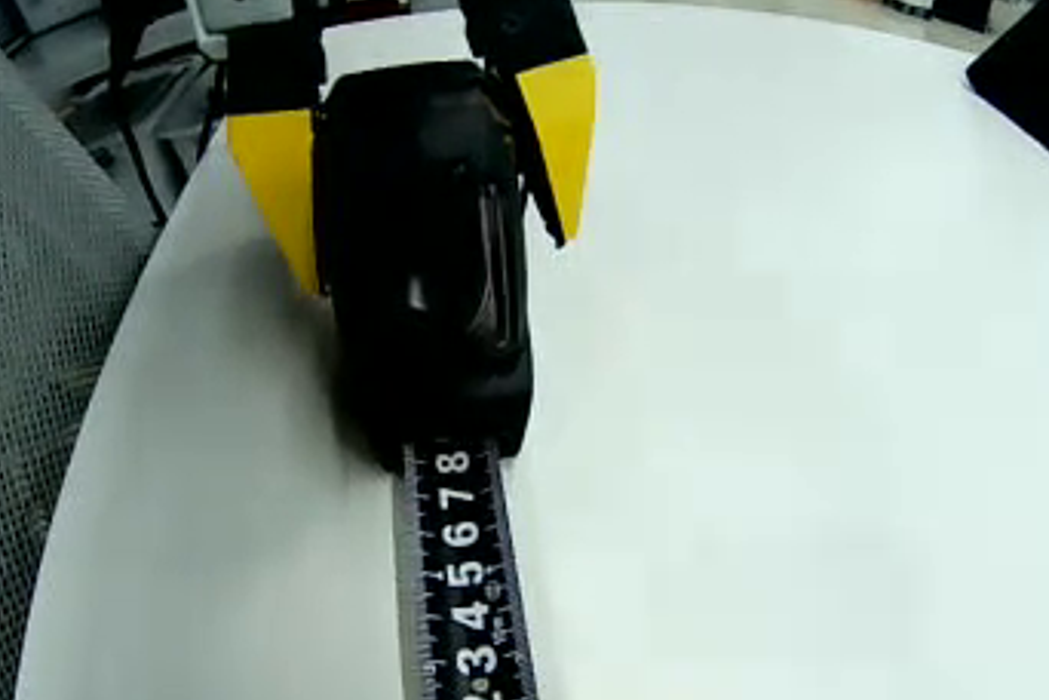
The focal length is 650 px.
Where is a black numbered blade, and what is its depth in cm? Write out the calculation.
Position in the image: (470, 640)
Endpoints: (417, 635), (524, 621)
Size in pixels = √((524 - 417)² + (635 - 621)²) = 108 px
Actual size ≈ 2.2 cm
Depth = focal length × actual size / size in pixels = 650 × 2.2 / 108 = 13.2 cm
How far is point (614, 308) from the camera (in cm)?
20.4
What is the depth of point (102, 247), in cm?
23.2
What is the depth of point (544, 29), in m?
0.134
